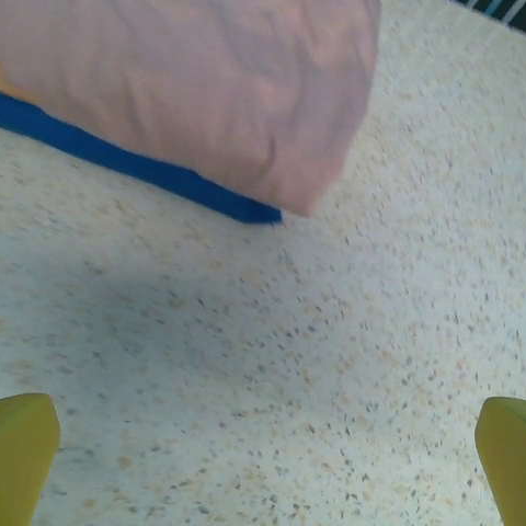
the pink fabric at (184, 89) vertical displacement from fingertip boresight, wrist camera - 2.2 inches up
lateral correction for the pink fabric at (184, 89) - 1.3 inches to the left
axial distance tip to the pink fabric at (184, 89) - 4.6 inches
